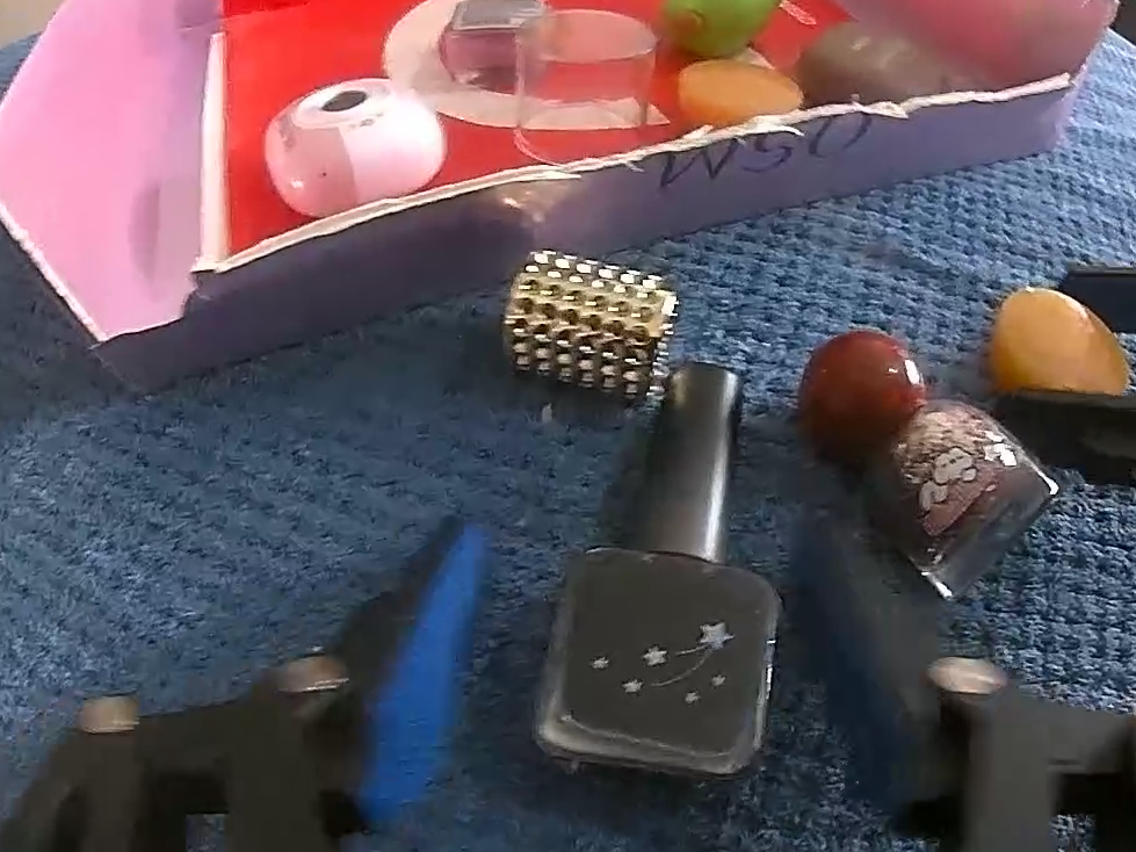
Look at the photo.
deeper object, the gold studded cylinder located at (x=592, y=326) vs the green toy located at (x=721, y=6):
green toy
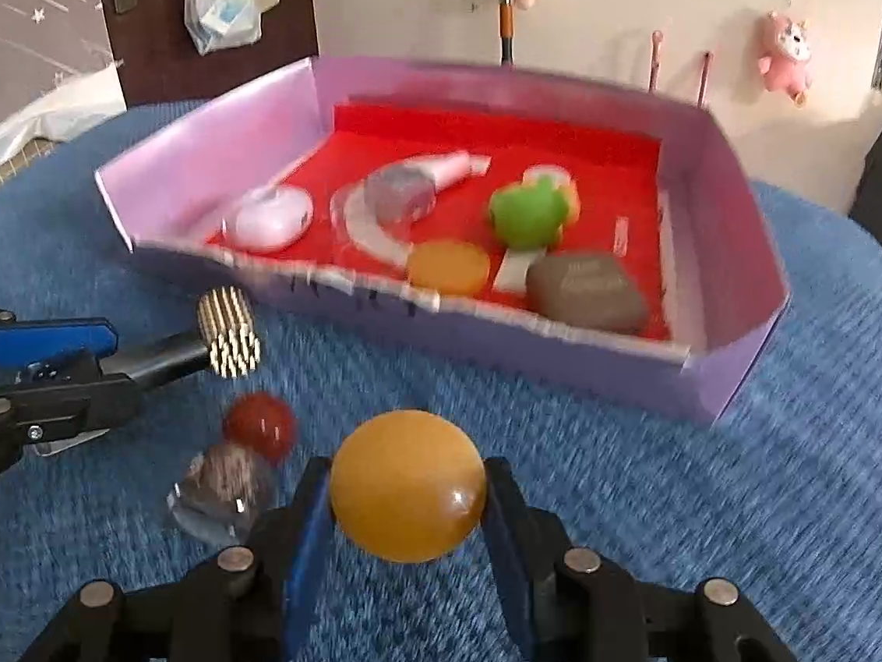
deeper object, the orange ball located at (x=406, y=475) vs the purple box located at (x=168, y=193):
purple box
